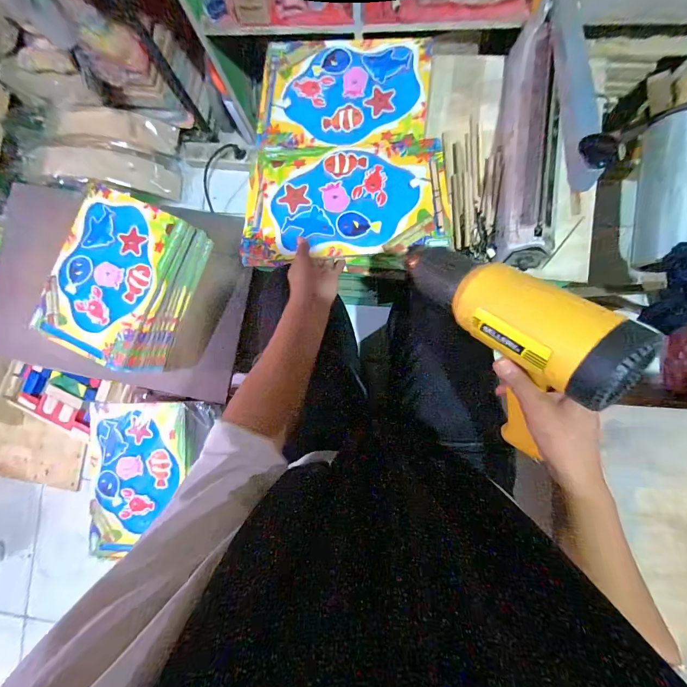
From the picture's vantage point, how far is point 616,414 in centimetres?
53.6

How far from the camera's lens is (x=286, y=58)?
635 millimetres

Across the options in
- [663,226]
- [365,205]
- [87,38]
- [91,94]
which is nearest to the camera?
[365,205]

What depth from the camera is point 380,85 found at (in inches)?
23.87

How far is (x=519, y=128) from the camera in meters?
0.543

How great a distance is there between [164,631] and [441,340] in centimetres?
42.9

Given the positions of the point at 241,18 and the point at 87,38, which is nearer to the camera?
the point at 241,18

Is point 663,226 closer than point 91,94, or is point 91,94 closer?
point 663,226

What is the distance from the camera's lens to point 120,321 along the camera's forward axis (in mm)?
632

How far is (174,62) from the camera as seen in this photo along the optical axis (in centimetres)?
89.4

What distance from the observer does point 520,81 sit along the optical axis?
1.823 ft

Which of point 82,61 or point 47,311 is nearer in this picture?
point 47,311

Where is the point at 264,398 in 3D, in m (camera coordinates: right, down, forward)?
(-0.090, 0.064, 0.384)

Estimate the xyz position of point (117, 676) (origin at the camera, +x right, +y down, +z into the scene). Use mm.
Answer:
(-90, 134, 133)

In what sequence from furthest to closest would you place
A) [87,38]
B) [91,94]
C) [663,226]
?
[91,94] > [87,38] > [663,226]

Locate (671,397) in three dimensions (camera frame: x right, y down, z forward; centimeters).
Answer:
(80.4, 13.4, 80.9)

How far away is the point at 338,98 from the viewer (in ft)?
2.032

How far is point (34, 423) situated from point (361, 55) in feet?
4.207

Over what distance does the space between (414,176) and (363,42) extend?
285 millimetres

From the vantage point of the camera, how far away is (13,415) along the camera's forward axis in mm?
1004

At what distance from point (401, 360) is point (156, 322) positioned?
0.487m

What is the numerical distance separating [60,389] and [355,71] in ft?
3.683

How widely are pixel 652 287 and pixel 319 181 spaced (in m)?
0.629
